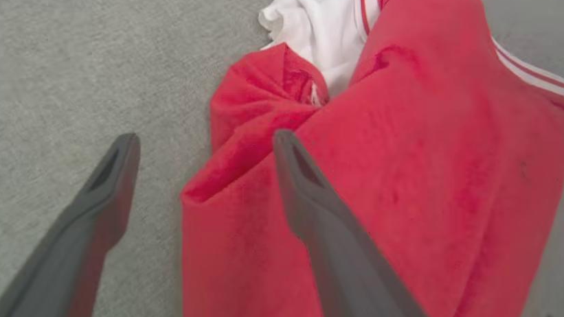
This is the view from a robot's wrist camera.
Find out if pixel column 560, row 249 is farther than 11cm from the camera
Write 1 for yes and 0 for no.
1
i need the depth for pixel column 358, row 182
15.0cm
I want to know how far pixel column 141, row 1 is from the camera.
17.7cm
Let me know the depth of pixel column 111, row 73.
15.9cm
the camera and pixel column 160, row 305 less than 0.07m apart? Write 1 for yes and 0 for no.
0
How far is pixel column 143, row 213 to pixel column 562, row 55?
35.9cm
